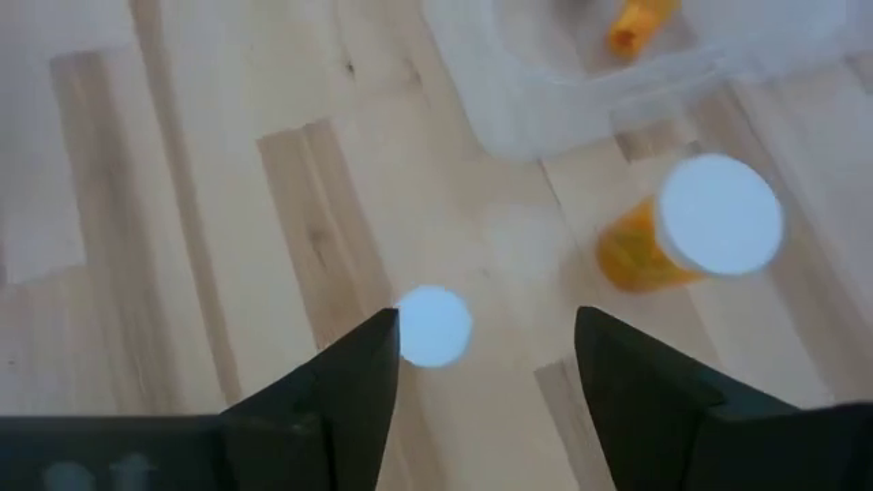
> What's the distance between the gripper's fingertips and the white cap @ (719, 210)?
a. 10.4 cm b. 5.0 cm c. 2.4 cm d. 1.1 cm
a.
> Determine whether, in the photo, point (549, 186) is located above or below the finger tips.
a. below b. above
b.
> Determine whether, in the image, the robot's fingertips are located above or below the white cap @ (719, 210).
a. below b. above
a.
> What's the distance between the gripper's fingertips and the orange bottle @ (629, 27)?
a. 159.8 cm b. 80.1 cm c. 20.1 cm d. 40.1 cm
c.
